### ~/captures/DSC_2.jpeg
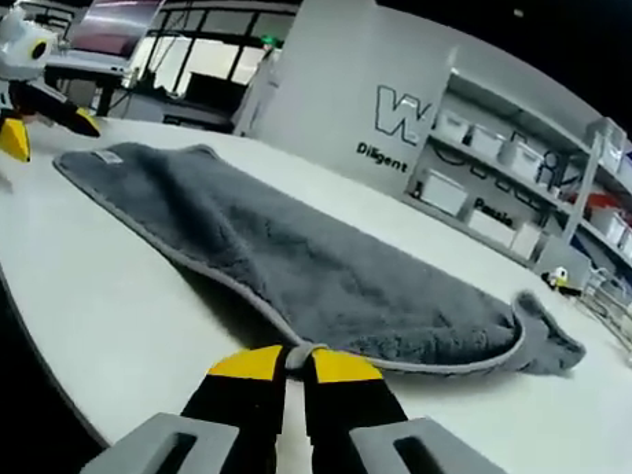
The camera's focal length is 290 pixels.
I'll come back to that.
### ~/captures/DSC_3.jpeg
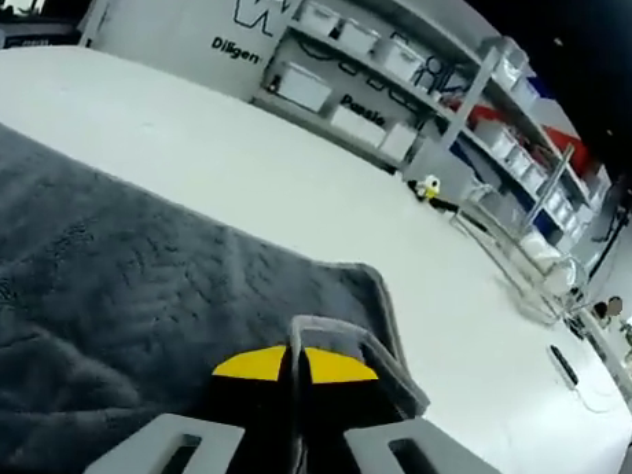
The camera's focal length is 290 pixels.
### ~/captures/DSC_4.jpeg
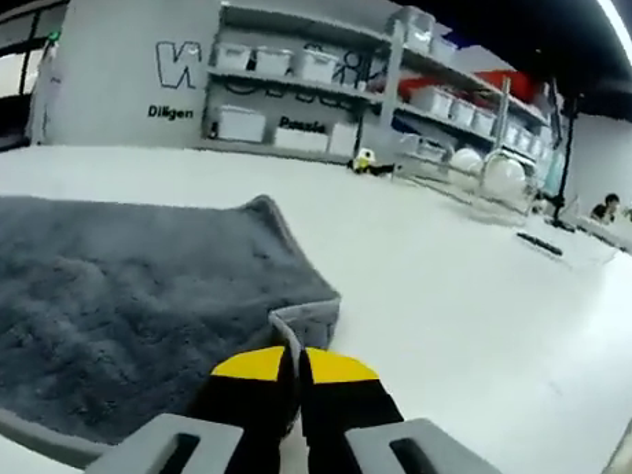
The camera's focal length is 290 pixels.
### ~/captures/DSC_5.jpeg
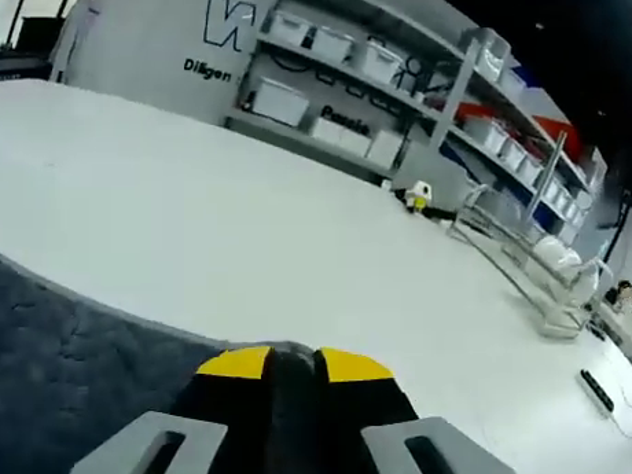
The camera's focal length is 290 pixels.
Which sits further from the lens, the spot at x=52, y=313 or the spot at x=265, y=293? The spot at x=265, y=293
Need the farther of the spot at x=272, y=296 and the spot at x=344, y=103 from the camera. The spot at x=344, y=103
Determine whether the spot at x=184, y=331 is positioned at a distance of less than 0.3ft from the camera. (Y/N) N
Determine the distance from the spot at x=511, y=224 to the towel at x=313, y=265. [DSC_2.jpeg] Roughly 9.5ft
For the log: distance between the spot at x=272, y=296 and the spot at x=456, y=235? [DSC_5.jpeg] Roughly 2.3ft
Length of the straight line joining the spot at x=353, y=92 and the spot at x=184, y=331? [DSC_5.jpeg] Roughly 8.4ft
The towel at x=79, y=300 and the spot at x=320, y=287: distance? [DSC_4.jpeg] Roughly 0.6ft
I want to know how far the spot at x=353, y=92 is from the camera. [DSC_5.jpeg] Roughly 7.6ft
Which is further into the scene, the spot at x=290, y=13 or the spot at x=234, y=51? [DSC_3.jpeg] The spot at x=234, y=51
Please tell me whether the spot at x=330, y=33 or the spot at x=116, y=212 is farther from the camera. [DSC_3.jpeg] The spot at x=330, y=33
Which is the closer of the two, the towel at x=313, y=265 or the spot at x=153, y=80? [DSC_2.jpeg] The towel at x=313, y=265
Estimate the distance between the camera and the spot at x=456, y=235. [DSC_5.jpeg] Roughly 2.5ft
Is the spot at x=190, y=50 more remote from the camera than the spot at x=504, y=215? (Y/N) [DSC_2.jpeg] Y
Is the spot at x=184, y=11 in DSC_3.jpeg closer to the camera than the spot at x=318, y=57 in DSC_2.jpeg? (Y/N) Y
